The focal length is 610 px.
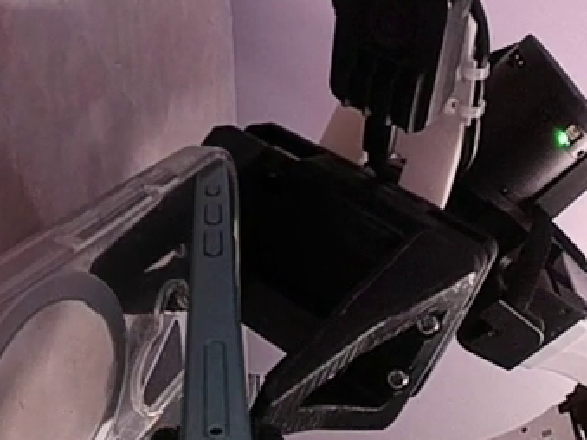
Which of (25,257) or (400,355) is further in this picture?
(400,355)

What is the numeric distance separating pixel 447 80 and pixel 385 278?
6.0cm

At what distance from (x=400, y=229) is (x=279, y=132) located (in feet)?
0.196

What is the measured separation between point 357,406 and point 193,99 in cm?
25.5

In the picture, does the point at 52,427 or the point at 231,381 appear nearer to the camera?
the point at 231,381

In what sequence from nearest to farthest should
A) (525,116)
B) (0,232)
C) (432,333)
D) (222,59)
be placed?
(0,232) → (432,333) → (525,116) → (222,59)

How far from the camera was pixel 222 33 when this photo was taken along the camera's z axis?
514mm

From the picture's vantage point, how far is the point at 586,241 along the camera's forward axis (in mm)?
702

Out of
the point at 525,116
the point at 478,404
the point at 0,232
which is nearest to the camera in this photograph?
the point at 0,232

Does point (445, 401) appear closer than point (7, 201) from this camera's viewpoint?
No

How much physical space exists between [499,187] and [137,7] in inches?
7.23

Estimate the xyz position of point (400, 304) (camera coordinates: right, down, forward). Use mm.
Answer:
(29, 23, 162)

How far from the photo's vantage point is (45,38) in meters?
0.165

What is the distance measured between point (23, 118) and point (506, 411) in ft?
2.536

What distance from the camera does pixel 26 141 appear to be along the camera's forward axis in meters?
0.156

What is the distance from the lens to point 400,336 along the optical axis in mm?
181

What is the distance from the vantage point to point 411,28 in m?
0.161

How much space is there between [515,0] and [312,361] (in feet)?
1.985

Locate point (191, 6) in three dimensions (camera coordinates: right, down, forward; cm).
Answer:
(-6.6, -14.0, 38.1)

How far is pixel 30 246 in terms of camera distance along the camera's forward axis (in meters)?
0.158

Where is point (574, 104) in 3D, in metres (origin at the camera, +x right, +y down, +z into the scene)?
(0.123, -0.046, 0.245)

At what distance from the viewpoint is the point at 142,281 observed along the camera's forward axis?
0.503 ft

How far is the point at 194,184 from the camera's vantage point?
0.157 metres
